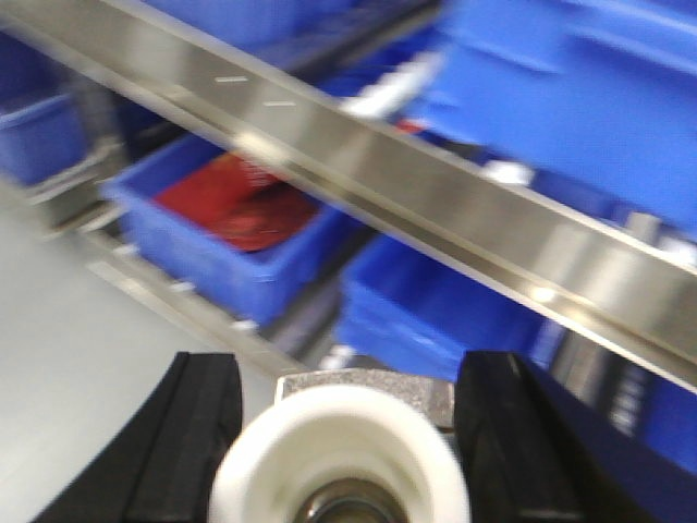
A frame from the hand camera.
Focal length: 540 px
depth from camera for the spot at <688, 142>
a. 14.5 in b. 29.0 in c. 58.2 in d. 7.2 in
a.
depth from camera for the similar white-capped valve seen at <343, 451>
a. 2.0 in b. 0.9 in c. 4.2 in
c.
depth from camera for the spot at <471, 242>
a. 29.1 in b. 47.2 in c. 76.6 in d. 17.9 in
d.
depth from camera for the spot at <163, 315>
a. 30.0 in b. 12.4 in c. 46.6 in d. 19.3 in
c.
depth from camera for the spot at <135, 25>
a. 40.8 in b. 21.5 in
b.
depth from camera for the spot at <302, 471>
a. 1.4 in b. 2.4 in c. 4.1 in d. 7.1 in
c.
